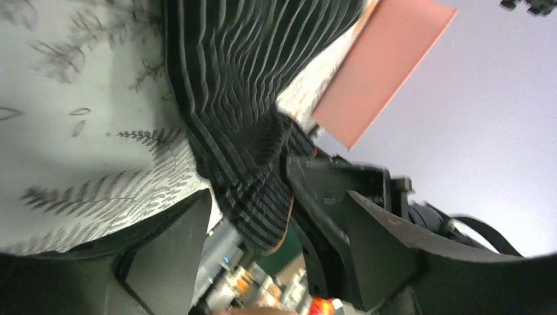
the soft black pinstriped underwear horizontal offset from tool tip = Left: 0.012m
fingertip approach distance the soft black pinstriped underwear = 0.023m
